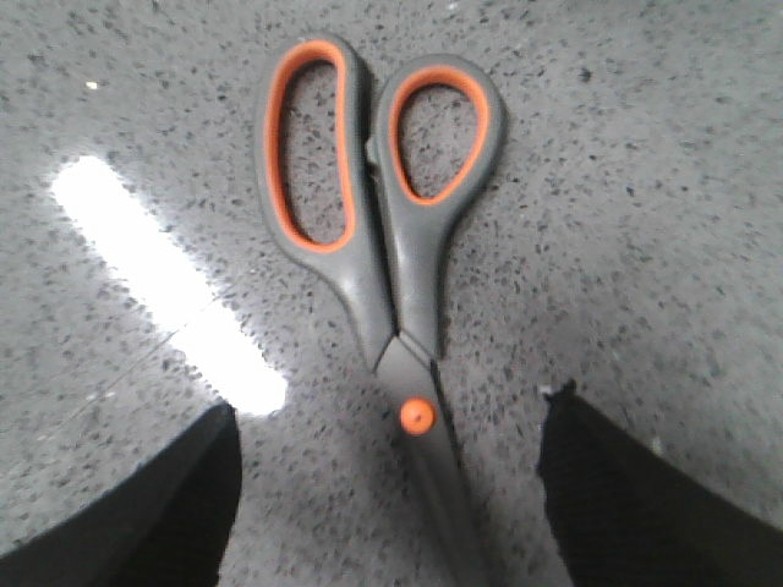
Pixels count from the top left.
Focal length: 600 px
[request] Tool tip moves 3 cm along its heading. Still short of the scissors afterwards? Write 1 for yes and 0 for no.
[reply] 1
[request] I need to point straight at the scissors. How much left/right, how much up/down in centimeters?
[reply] 0.4 cm to the left, then 1.1 cm up
